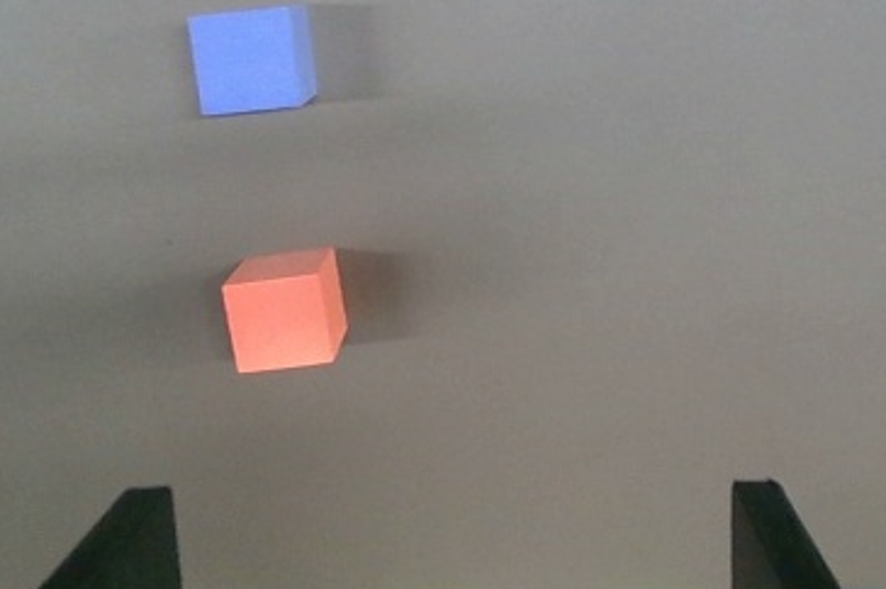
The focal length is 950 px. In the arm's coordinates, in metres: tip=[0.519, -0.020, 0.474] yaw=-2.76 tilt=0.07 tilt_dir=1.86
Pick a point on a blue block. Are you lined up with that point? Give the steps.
Blue block: at (254, 62)
Spot straight below the gripper: (498, 113)
Offset right in the image ≈ -0.143 m
Offset up in the image ≈ 0.042 m
Image right, in the arm's axes = (cos(yaw), sin(yaw)) = (cos(-2.76), sin(-2.76)) = (-0.928, -0.372)
Image up, in the arm's axes = (-sin(yaw), cos(yaw)) = (0.372, -0.928)
Move = offset right × image right + offset up × image up = -0.143 × (-0.928, -0.372) + 0.042 × (0.372, -0.928) = (0.148, 0.014) m
Goal = tip + move = (0.519, -0.020) + (0.148, 0.014) = (0.667, -0.006) m
Distance to move = √(0.148² + 0.014²) = 0.149 m
Lined up (within 0.02 m)? 0.149 ≥ 0.02, so no
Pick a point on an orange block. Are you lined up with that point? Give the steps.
Orange block: at (286, 312)
Spot straight below the gripper: (498, 113)
Offset right in the image ≈ -0.134 m
Offset up in the image ≈ -0.116 m
Image right, in the arm's axes = (cos(yaw), sin(yaw)) = (cos(-2.76), sin(-2.76)) = (-0.928, -0.372)
Image up, in the arm's axes = (-sin(yaw), cos(yaw)) = (0.372, -0.928)
Move = offset right × image right + offset up × image up = -0.134 × (-0.928, -0.372) + (-0.116) × (0.372, -0.928) = (0.081, 0.157) m
Goal = tip + move = (0.519, -0.020) + (0.081, 0.157) = (0.600, 0.137) m
Distance to move = √(0.081² + 0.157²) = 0.177 m
Lined up (within 0.02 m)? 0.177 ≥ 0.02, so no
